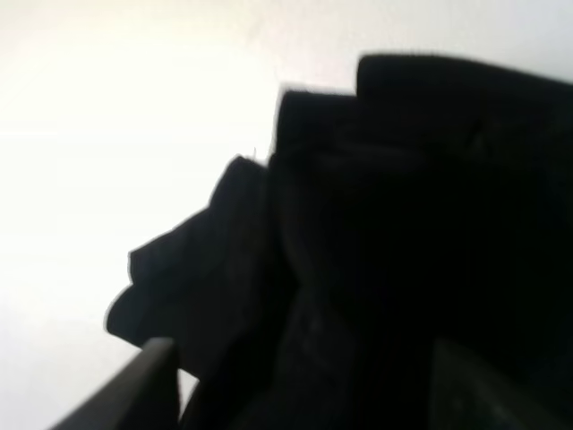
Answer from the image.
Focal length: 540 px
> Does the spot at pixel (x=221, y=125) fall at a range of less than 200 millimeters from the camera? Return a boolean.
false
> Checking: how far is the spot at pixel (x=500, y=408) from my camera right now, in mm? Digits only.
87
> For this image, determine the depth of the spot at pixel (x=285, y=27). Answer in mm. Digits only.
241
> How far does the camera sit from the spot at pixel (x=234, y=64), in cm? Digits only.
26.1
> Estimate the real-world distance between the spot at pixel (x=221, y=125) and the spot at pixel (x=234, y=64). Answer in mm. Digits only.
30
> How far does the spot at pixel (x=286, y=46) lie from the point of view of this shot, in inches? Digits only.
9.5
